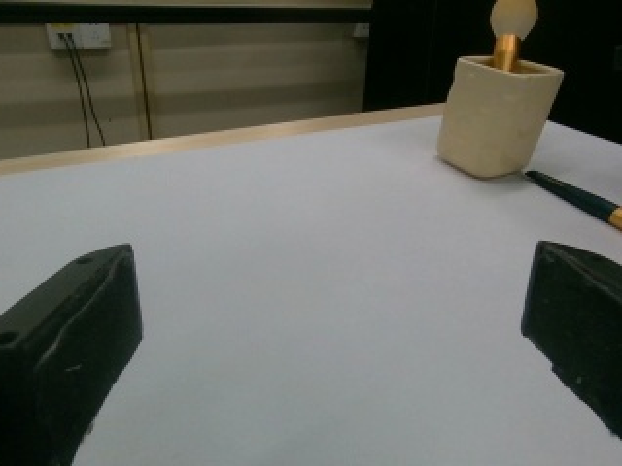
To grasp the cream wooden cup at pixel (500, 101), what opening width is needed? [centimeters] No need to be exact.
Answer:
10
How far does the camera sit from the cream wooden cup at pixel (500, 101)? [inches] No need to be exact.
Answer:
16
